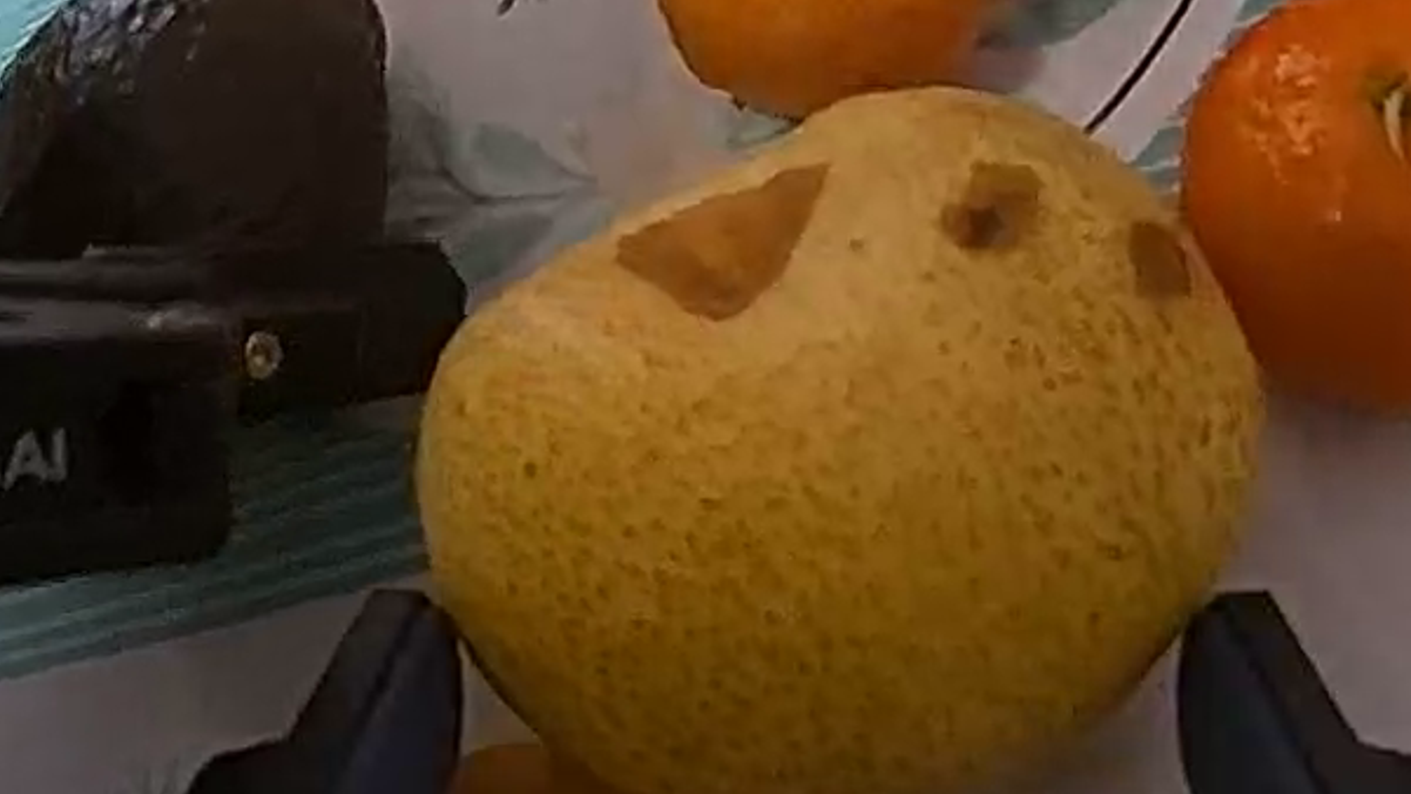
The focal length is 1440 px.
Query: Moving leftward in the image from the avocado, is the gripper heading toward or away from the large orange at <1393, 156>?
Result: away from
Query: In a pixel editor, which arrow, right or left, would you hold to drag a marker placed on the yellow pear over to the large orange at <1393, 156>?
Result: right
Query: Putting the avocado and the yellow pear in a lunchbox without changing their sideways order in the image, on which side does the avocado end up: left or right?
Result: left
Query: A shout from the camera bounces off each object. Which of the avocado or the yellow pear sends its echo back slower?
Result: the avocado
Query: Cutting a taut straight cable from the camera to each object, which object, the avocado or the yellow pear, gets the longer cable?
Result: the avocado
